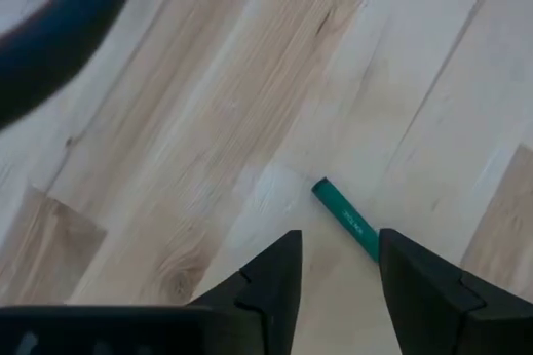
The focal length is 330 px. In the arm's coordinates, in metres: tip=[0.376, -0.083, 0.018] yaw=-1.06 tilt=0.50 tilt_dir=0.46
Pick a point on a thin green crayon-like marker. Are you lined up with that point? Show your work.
Thin green crayon-like marker: at (346, 218)
Going straight down, the gripper lands at: (335, 244)
Gap right in the picture ~ 0.005 m
Gap up in the picture ~ 0.011 m
Picture right, in the arm's axes = (cos(yaw), sin(yaw)) = (cos(-1.06), sin(-1.06)) = (0.489, -0.872)
Picture up, in the arm's axes = (-sin(yaw), cos(yaw)) = (0.872, 0.489)
Move = gap right * picture right + gap up * picture up = 0.005 * (0.489, -0.872) + 0.011 * (0.872, 0.489) = (0.012, 0.001) m
Goal = tip + move = (0.376, -0.083) + (0.012, 0.001) = (0.388, -0.082) m
Distance to move = sqrt(0.012**2 + 0.001**2) = 0.012 m
Lined up (within 0.02 m)? 0.012 < 0.02, so yes
